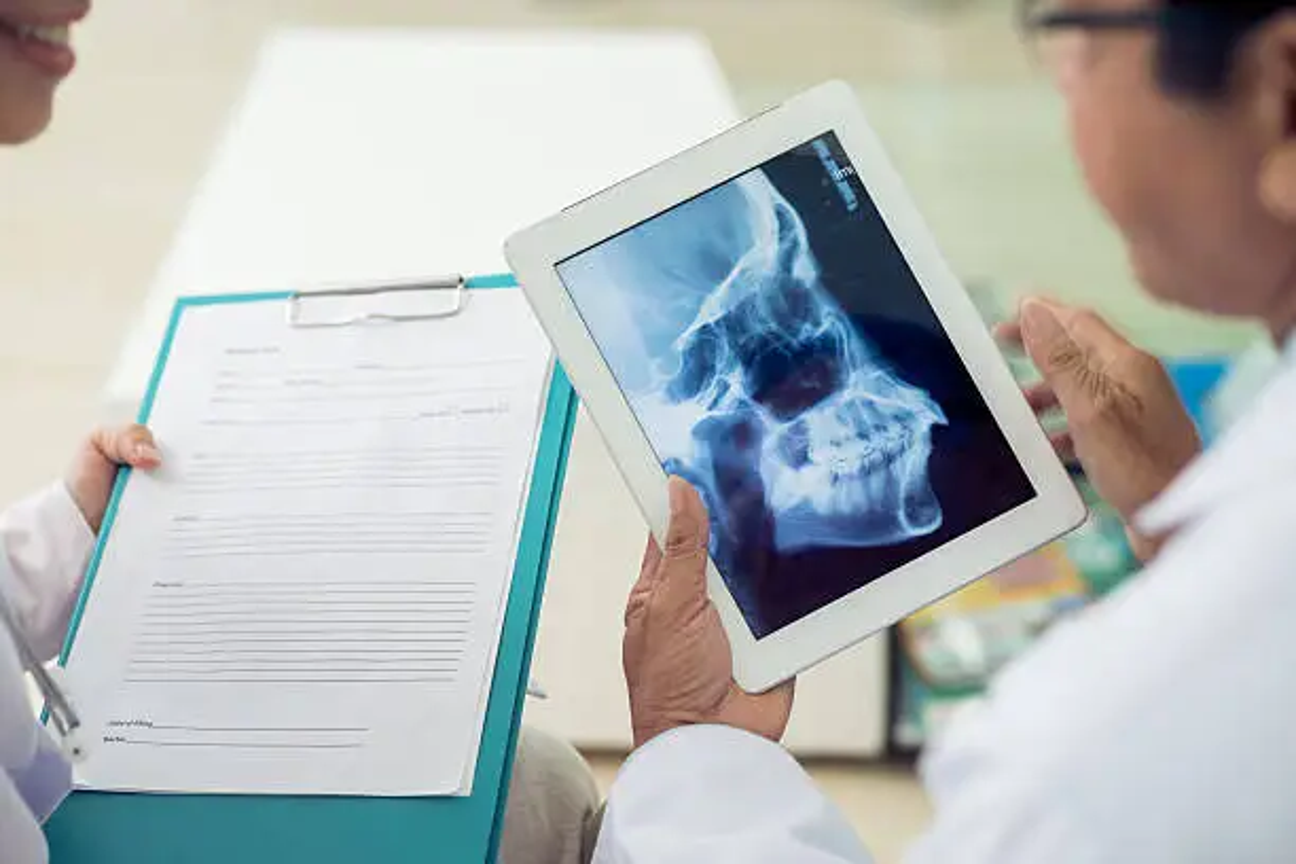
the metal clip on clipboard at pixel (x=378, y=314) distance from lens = 1.170 meters
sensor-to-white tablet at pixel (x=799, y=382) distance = 1.093 meters
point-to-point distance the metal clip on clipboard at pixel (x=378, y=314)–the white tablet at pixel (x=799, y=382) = 0.237 meters
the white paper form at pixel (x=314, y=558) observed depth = 1.100 meters
